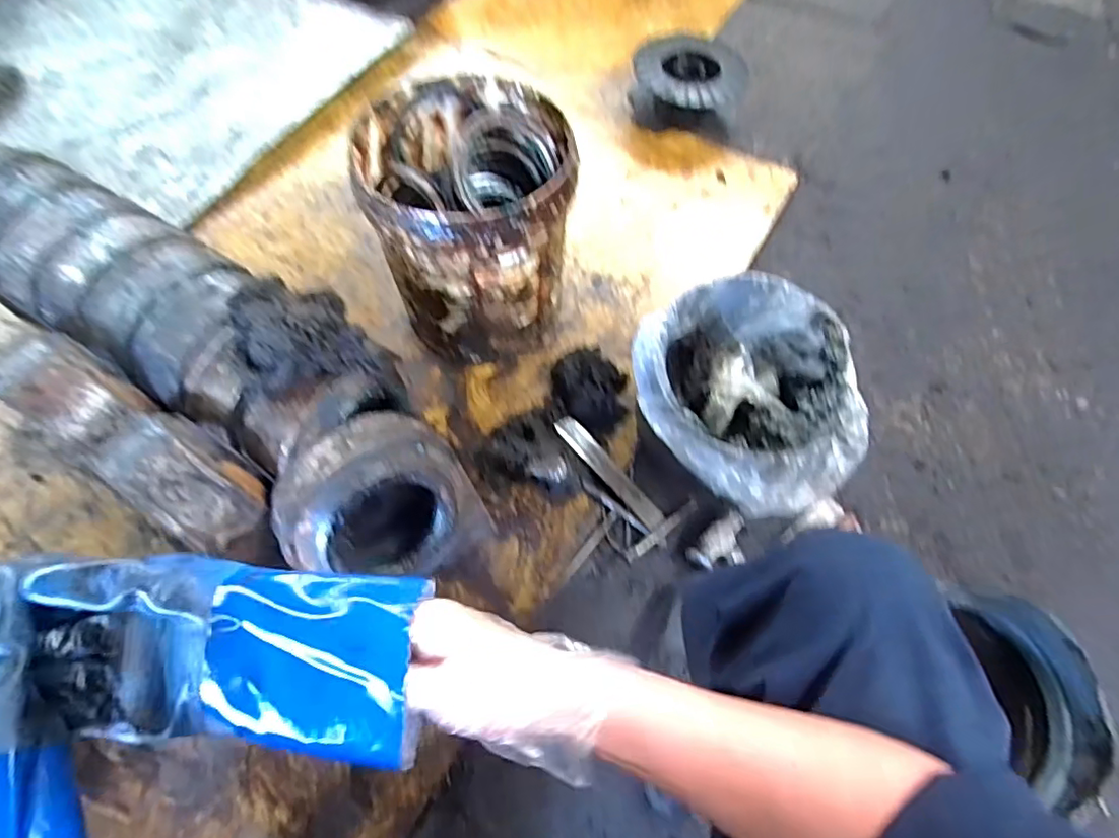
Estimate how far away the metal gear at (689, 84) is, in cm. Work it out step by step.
Edge pixels: (633, 77), (747, 77)
Real size ≈ 25.8 cm
Apparent size = 747 − 633 = 114 px
Focal length ≈ 570 px
Depth = focal length × real size / apparent size = 570 × 25.8 / 114 = 129.0 cm
